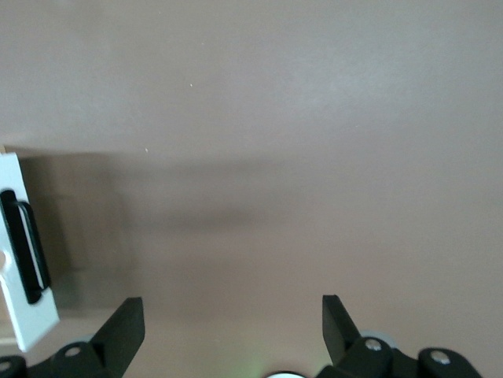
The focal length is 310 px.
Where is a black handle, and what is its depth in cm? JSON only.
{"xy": [9, 204], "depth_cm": 48.6}
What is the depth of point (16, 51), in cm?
58.3
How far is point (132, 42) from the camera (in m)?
0.554
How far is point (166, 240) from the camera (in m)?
0.640
